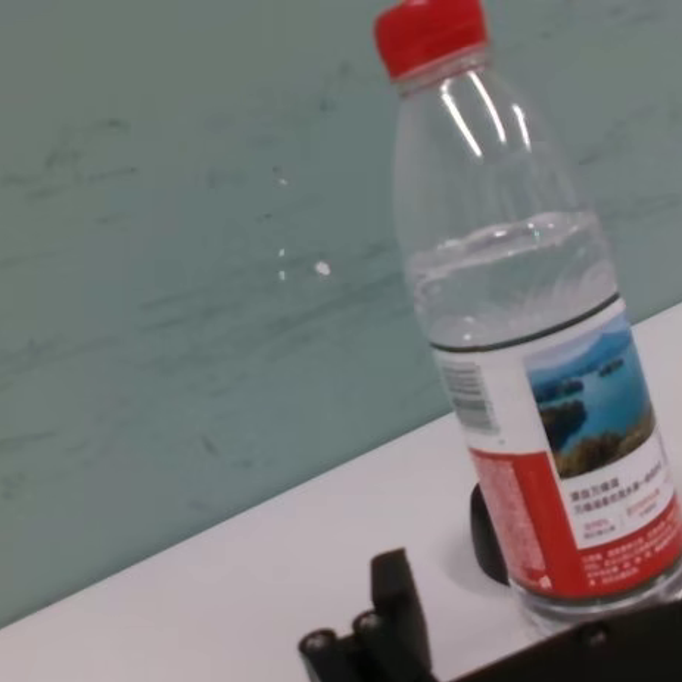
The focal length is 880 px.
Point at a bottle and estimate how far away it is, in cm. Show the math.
Position in the image: (503, 242)
Opposite edges: (424, 331), (614, 279)
Size in the image = sqrt((614 - 424)**2 + (331 - 279)**2) = 197 px
Physical size ~ 6.0 cm
Distance = focal length * physical size / size in the image = 880 * 6.0 / 197 = 26.8 cm
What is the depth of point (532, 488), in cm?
27.6
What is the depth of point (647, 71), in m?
0.63
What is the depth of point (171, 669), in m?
0.40
